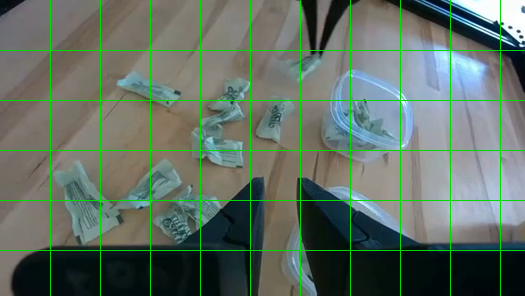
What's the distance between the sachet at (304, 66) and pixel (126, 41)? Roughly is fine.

209 mm.

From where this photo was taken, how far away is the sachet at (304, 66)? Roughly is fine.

332 mm.

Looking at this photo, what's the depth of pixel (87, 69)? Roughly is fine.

272 mm.

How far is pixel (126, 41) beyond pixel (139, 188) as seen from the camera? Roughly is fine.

78 mm.

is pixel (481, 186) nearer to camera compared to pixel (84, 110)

Nope.

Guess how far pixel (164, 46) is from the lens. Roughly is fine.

314 mm.

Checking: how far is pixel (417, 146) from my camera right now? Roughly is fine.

342 mm.

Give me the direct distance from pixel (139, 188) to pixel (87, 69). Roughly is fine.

144 mm.

